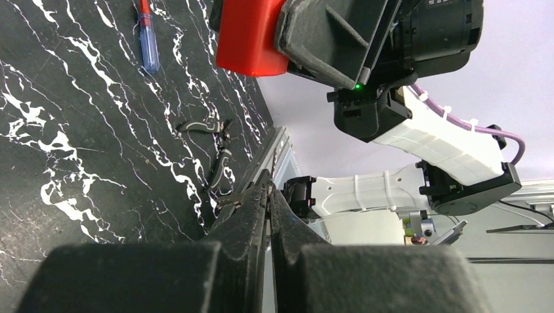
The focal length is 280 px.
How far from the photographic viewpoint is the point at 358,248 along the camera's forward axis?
3.4cm

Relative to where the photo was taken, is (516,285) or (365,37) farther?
(516,285)

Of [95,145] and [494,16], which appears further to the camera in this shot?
[494,16]

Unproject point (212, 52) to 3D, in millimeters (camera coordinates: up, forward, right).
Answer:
(206, 563, -129)

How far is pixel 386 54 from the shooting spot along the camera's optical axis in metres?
0.24

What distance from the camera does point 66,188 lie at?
28.4 centimetres

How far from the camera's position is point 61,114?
290 mm

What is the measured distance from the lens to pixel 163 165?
1.330ft

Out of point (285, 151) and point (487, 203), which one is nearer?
point (487, 203)

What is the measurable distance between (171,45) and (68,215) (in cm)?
30.1

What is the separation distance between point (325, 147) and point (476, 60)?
0.41 meters

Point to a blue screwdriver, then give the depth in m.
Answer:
(148, 45), 0.396 m

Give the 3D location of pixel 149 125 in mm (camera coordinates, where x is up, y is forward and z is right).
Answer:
(43, 394, -178)

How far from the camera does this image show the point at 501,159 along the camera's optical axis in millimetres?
368

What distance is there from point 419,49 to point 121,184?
1.129ft

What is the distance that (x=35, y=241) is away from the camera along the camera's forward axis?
25.3cm

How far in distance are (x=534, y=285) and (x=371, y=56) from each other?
3465 millimetres

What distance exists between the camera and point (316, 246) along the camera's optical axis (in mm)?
34
